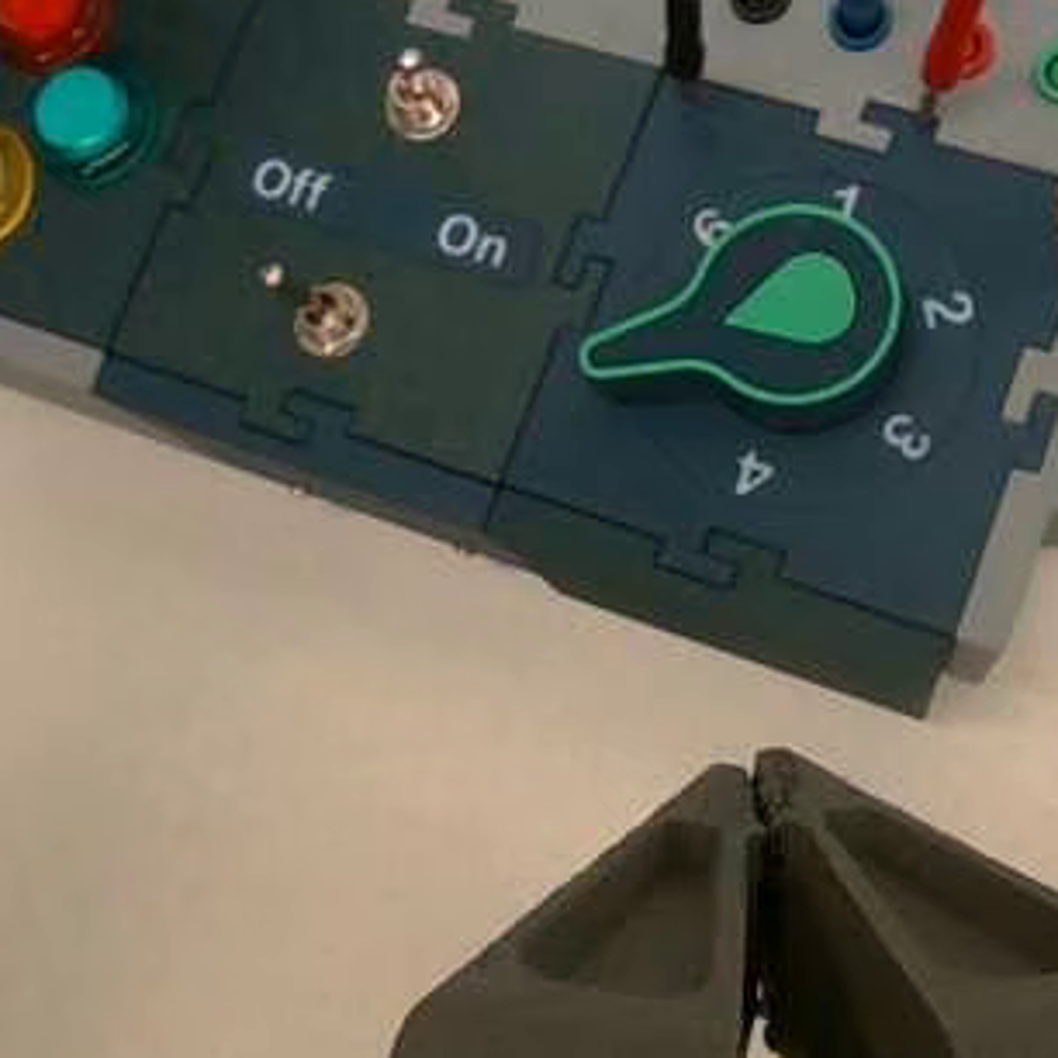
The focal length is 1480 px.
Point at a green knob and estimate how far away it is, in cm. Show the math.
Pixel: (786, 309)
Edge pixels: (698, 264), (824, 425)
Size in pixels = √((824 − 698)² + (425 − 264)²) = 204 px
Physical size ≈ 4.1 cm
Depth = focal length × physical size ÷ size in pixels = 1480 × 4.1 ÷ 204 = 29.7 cm
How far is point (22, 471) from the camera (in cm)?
42.9
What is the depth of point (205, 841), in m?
0.40
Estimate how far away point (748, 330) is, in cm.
28.8
